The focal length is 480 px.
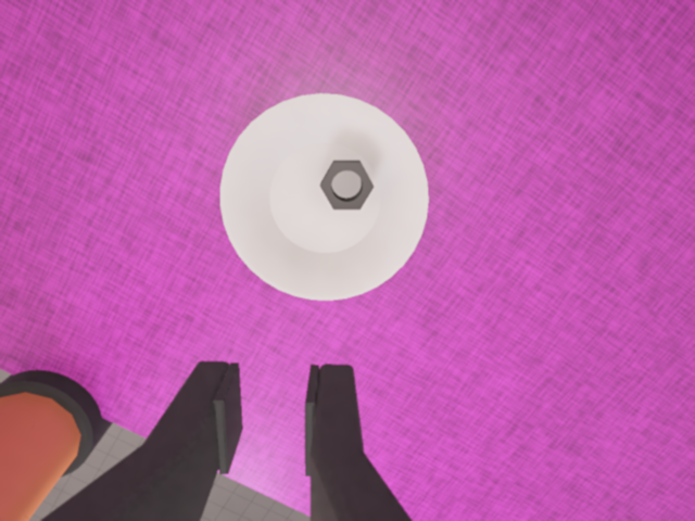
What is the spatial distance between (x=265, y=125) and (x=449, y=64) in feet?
0.426

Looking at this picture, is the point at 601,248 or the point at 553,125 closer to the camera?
the point at 553,125

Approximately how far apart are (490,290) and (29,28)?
36.4cm

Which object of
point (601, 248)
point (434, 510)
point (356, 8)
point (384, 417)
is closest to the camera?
point (356, 8)

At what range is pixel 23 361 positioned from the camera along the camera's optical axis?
0.375 metres

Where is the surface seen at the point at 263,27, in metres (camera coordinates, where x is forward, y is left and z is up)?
(0.313, 0.055, 0.152)

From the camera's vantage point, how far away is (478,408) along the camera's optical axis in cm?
40.0

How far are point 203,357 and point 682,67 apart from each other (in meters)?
0.405

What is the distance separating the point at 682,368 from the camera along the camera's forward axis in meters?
0.395

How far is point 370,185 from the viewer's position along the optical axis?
323 millimetres

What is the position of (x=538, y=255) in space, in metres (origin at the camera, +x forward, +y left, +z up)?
(0.363, -0.144, 0.004)

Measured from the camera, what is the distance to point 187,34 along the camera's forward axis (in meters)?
0.312

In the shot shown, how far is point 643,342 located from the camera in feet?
1.269

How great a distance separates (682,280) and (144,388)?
17.02 inches

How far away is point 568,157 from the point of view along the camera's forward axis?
0.343 metres

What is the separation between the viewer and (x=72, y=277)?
14.05 inches

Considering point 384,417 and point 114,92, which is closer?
point 114,92
